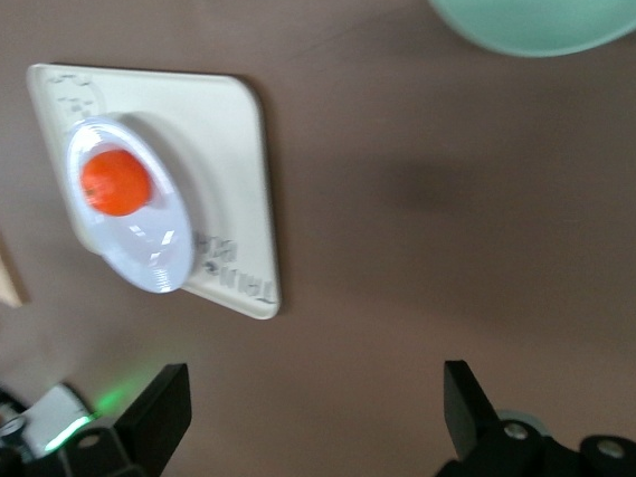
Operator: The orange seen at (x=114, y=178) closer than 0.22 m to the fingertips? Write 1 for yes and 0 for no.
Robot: 0
